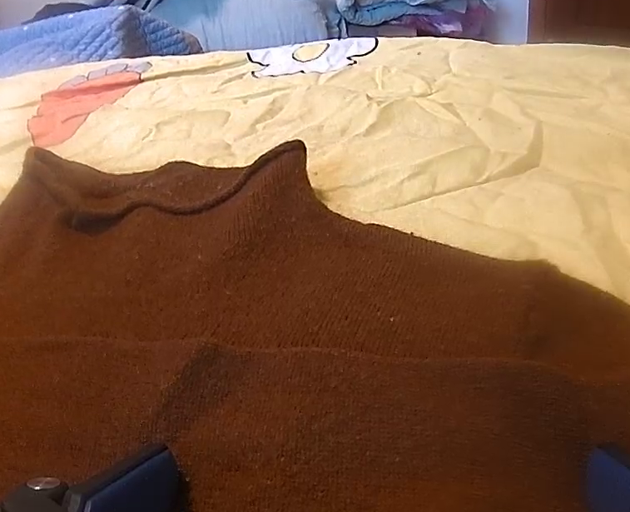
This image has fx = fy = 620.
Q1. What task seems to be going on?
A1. Folding a garment

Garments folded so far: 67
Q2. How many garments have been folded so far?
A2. So far, 67 garments have been folded.

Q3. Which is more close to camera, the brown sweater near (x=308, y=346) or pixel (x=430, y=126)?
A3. The brown sweater near (x=308, y=346)

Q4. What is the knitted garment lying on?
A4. A yellow patterned bed sheet

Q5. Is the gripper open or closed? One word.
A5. Open

